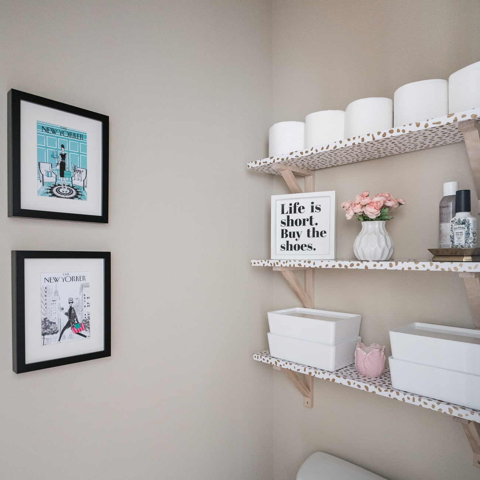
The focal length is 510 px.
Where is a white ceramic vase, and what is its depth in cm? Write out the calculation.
Position in the image: (373, 242)
Edge pixels: (372, 259), (374, 220)
Size in the image = √((374 − 372)² + (259 − 220)²) = 39 px
Physical size ≈ 9.5 cm
Distance from the camera = focal length × physical size ÷ size in the image = 510 × 9.5 ÷ 39 = 124.2 cm
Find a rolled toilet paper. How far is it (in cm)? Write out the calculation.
Position in the image: (420, 101)
Edge pixels: (393, 113), (448, 89)
Size in the image = √((448 − 393)² + (113 − 89)²) = 60 px
Physical size ≈ 13.3 cm
Distance from the camera = focal length × physical size ÷ size in the image = 510 × 13.3 ÷ 60 = 113.0 cm
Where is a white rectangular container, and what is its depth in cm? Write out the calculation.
Position in the image: (315, 325)
Edge pixels: (268, 321), (359, 329)
Size in the image = √((359 − 268)² + (329 − 321)²) = 91 px
Physical size ≈ 24.0 cm
Distance from the camera = focal length × physical size ÷ size in the image = 510 × 24.0 ÷ 91 = 134.5 cm
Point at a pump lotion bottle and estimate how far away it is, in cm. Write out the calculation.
Position in the image: (446, 212)
Edge pixels: (442, 247), (451, 181)
Size in the image = √((451 − 442)² + (247 − 181)²) = 67 px
Physical size ≈ 15.2 cm
Distance from the camera = focal length × physical size ÷ size in the image = 510 × 15.2 ÷ 67 = 115.7 cm
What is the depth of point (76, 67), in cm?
114.9
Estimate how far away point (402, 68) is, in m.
1.316
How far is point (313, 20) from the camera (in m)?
1.516
